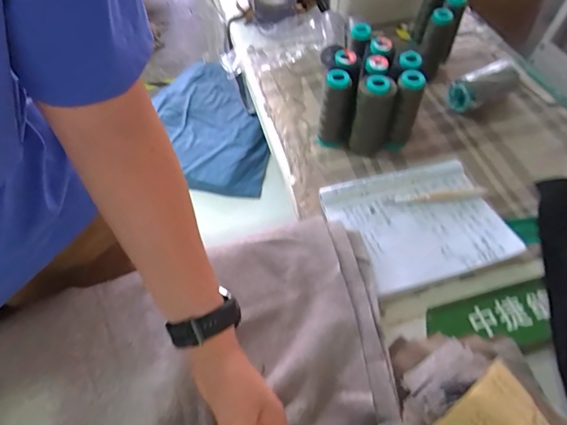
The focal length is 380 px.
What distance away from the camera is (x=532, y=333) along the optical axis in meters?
0.420

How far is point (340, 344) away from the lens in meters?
0.394

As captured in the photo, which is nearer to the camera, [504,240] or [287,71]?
[504,240]

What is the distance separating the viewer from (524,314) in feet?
1.422

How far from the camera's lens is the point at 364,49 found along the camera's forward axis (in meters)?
0.537

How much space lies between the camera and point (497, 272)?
0.458 metres

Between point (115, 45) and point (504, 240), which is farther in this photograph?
point (504, 240)

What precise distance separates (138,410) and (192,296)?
14.5 centimetres

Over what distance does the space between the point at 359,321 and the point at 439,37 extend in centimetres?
50.7

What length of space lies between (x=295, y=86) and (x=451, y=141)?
10.89 inches

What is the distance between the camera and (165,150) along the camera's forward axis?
1.036ft

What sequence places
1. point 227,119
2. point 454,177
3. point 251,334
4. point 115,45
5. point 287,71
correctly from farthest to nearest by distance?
point 227,119 > point 287,71 > point 454,177 > point 251,334 > point 115,45

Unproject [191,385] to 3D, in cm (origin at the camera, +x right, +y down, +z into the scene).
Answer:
(-9.2, 17.4, 37.7)

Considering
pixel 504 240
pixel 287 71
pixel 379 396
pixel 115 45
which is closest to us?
pixel 115 45

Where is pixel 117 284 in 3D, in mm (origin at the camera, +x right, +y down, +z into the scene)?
(-196, 85, 441)

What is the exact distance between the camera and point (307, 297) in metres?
0.433

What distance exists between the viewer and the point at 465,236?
0.477 m

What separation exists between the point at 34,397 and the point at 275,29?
26.29 inches

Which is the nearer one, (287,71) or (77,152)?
(77,152)

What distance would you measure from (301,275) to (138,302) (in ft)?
0.623

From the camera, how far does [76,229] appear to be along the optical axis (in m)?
0.412

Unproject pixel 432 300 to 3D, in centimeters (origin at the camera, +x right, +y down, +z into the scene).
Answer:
(17.5, 10.4, 44.1)

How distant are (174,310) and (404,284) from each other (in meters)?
0.267
